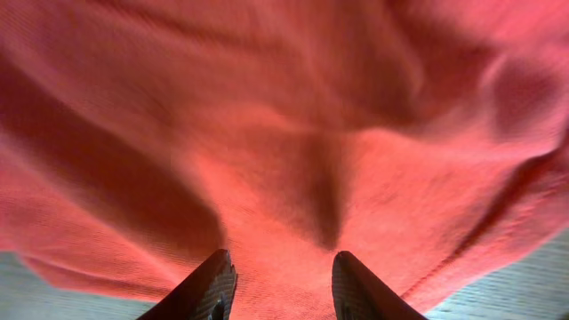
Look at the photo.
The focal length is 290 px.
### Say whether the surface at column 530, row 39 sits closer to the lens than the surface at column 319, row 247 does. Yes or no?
Yes.

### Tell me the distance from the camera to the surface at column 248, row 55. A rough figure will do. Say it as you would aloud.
Seven centimetres.

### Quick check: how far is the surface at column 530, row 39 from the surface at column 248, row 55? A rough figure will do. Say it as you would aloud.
Six centimetres.

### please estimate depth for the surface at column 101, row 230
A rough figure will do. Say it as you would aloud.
Eleven centimetres.

